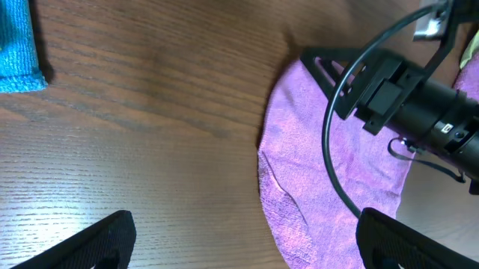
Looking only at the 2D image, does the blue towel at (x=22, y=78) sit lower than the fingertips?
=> No.
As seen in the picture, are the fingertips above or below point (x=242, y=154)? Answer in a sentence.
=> In the picture, the fingertips are below point (x=242, y=154).
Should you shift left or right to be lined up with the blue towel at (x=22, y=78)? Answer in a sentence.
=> Relative to the gripper, the blue towel at (x=22, y=78) is on the left.
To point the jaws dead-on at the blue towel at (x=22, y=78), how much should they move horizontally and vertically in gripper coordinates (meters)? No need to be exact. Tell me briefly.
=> Shift 0.16m left and 0.03m up.
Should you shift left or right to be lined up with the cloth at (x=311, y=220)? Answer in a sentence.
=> Relative to the gripper, the cloth at (x=311, y=220) is on the right.
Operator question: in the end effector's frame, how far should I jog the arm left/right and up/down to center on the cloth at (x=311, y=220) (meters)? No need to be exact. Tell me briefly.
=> It's 0.10m right and 0.19m down in the gripper's frame.
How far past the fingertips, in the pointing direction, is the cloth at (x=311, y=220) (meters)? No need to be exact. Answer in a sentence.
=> Ignoring sideways offset, the cloth at (x=311, y=220) is ahead of the fingertips along the tool axis by 0.18m.
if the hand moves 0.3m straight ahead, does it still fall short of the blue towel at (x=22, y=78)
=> No
